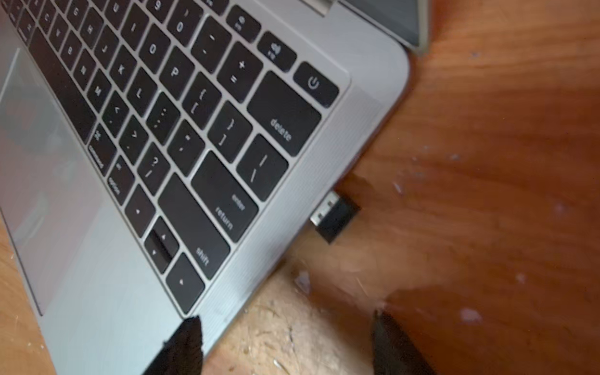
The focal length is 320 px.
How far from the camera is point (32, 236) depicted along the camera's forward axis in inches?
7.54

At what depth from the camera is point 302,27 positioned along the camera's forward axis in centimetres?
10.2

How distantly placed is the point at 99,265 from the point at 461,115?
0.168 meters

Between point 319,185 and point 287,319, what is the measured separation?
0.153 feet

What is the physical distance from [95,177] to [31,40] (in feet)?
0.367

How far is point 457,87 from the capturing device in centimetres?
8.7

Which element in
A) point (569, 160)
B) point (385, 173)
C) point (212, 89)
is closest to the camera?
point (569, 160)

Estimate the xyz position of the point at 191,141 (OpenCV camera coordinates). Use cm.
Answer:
(-4.4, -1.8, 12.8)

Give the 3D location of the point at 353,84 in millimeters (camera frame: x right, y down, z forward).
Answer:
(16, -29, 94)

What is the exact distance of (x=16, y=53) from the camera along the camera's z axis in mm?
202

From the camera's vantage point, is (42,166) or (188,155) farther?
(42,166)

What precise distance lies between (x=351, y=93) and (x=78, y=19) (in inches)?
6.52

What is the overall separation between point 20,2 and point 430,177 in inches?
10.76

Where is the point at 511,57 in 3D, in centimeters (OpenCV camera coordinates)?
(5.4, -3.1, 8.1)

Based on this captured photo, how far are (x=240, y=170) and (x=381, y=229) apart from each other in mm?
52

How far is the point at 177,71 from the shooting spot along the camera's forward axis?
0.130 m

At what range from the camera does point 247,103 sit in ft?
0.374

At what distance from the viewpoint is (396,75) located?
88 millimetres

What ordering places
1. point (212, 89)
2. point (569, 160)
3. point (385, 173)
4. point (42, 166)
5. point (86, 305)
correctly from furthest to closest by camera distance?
point (42, 166)
point (86, 305)
point (212, 89)
point (385, 173)
point (569, 160)

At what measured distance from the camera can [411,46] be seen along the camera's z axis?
0.087 m

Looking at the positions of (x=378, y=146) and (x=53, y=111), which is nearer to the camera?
(x=378, y=146)

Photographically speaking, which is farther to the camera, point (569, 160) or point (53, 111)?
point (53, 111)

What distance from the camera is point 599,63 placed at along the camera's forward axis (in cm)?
7.4
